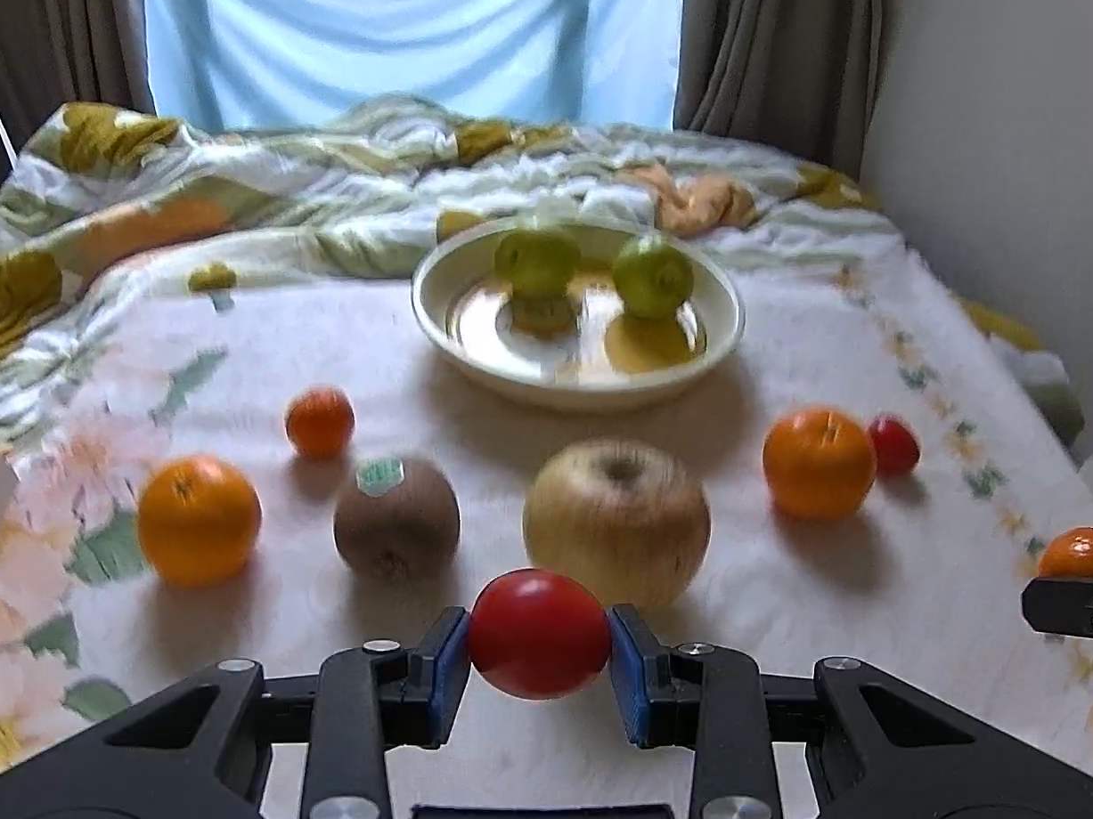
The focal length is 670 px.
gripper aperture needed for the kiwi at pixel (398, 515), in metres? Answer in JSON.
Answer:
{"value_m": 0.051}
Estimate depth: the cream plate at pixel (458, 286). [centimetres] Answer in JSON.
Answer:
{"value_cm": 42.0}
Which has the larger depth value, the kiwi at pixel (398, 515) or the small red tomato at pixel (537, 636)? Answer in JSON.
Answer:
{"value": "kiwi"}
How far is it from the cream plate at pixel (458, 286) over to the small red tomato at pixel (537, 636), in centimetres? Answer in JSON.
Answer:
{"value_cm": 33.0}
